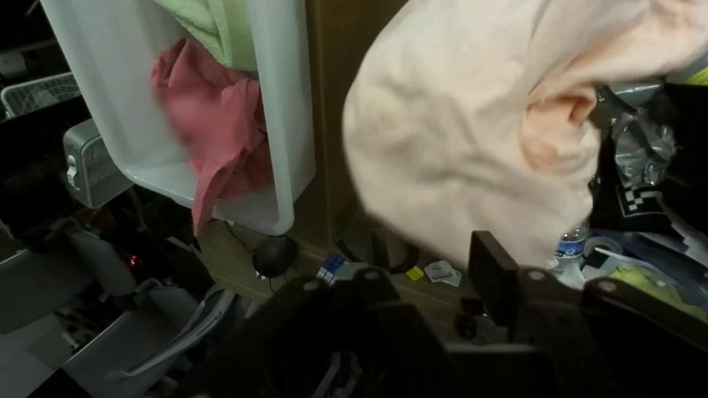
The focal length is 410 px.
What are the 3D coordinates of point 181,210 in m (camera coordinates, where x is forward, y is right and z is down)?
(1.007, -0.432, 0.025)

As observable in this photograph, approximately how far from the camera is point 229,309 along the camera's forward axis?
1903 mm

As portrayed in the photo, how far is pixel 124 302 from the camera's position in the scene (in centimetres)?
249.3

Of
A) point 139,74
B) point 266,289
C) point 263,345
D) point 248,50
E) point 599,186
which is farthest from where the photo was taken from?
point 266,289

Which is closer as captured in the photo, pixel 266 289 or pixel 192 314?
pixel 266 289

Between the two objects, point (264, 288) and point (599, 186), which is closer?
point (599, 186)

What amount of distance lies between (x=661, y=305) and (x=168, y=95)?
48.1cm

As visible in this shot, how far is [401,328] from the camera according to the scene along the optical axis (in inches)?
3.68

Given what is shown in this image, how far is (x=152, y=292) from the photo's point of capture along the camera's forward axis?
2.436 metres

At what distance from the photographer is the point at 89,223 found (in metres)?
2.780

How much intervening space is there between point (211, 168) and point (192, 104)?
99mm

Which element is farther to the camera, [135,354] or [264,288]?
[135,354]

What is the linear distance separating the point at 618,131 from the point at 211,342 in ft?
6.020

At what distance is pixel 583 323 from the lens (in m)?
0.096

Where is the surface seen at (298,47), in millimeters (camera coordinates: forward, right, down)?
(364, -52, -138)

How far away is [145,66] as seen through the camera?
1.628 feet

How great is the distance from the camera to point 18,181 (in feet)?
7.659

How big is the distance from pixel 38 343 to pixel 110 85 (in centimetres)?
323.7

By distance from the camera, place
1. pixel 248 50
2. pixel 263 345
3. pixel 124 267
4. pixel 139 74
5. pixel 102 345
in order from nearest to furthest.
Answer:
pixel 263 345 → pixel 248 50 → pixel 139 74 → pixel 102 345 → pixel 124 267

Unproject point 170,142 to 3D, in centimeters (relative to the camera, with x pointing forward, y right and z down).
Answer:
(54.7, -25.0, -7.9)

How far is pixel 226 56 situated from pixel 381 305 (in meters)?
0.333

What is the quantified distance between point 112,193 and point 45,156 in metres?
0.579

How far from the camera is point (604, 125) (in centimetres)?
52.9
